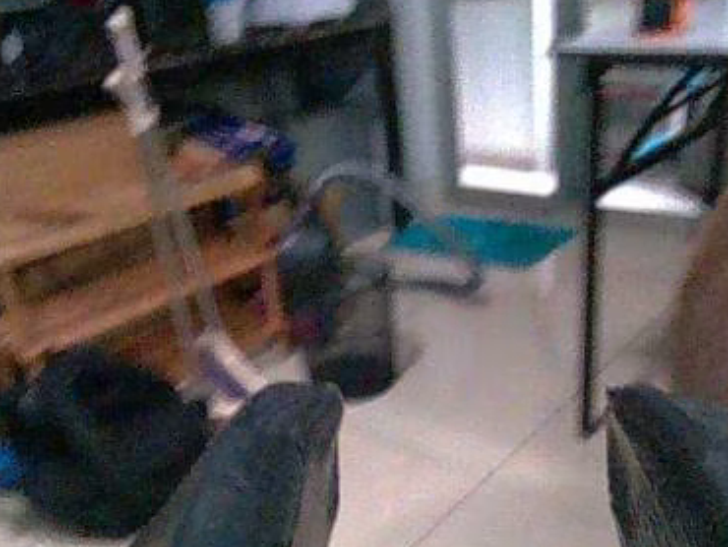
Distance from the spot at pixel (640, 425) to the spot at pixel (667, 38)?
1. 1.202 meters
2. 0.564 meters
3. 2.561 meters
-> 1
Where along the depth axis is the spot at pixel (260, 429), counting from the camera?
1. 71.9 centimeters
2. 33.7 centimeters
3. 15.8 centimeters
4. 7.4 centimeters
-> 4
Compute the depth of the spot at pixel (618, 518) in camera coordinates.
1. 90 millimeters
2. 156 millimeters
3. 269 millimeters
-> 1
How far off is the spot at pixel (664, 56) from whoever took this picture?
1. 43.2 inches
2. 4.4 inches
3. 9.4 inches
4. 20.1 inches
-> 1
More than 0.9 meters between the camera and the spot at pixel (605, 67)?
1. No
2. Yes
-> 2
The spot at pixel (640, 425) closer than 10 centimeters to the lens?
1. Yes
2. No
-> 1
